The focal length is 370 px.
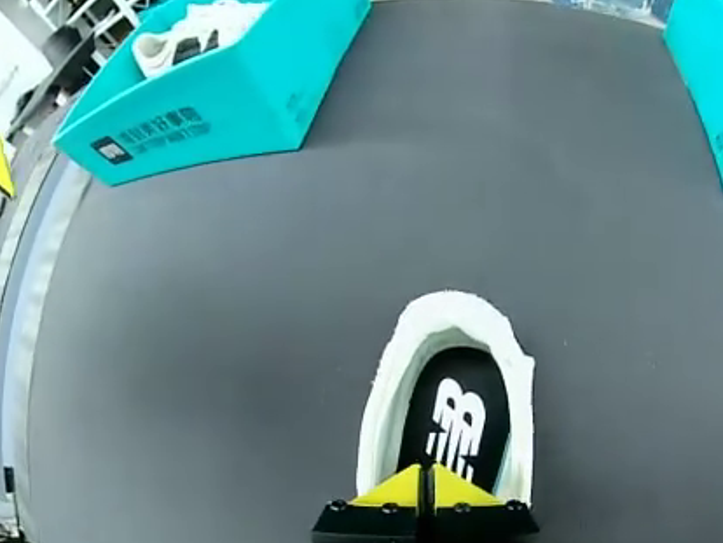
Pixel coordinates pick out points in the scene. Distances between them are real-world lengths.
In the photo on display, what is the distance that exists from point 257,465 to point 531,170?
0.323 meters

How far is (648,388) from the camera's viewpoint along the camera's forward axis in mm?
186

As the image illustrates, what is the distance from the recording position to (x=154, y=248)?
0.373 meters

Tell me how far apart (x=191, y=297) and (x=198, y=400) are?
3.81 inches

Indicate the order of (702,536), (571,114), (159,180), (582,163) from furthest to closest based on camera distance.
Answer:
(159,180) > (571,114) > (582,163) > (702,536)

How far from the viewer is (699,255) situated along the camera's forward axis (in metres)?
0.205

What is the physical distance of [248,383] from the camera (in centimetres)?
27.6

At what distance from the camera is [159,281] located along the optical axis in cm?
35.1

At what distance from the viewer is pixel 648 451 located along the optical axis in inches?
6.68

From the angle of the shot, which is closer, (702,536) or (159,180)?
(702,536)

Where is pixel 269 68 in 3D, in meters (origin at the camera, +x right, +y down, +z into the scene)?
(-0.085, -0.175, 0.276)

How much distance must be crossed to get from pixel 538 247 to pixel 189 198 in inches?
14.11

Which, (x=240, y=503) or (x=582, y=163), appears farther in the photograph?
(x=582, y=163)

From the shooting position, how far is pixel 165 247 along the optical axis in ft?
1.204

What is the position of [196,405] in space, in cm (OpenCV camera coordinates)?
(-15.0, 10.9, 28.5)

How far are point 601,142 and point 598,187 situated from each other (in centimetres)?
5.6

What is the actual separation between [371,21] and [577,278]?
17.04 inches

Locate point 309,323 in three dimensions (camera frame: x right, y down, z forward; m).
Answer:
(-0.040, 0.039, 0.278)

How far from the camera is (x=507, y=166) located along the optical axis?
281 millimetres

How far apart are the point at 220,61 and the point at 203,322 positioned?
0.222m

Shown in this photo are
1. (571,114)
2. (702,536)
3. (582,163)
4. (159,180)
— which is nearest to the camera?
(702,536)

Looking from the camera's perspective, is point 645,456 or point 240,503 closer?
point 645,456

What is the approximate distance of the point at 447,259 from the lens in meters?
0.264
